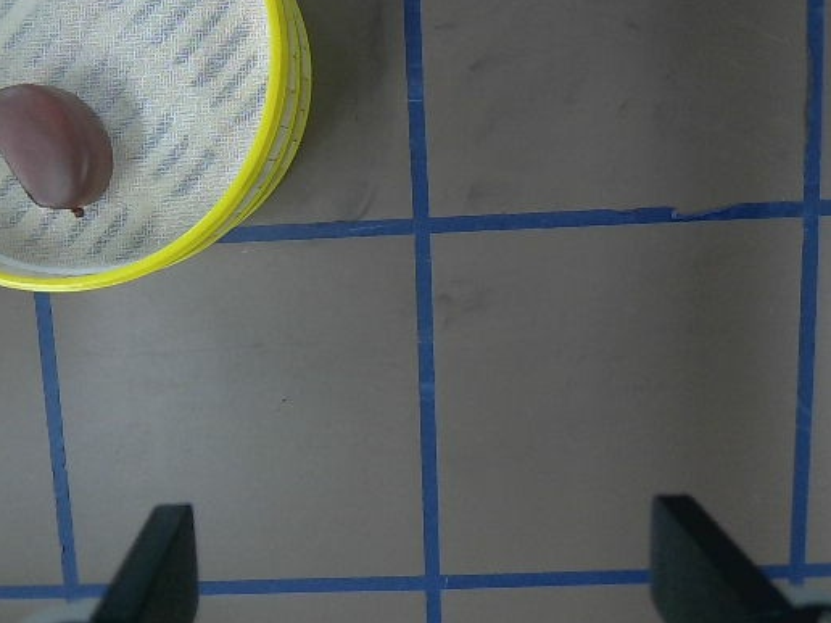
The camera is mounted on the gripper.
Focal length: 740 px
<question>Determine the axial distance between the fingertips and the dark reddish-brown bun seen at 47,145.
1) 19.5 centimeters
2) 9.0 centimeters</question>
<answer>1</answer>
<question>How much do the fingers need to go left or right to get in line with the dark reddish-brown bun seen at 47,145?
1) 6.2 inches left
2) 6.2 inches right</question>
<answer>1</answer>
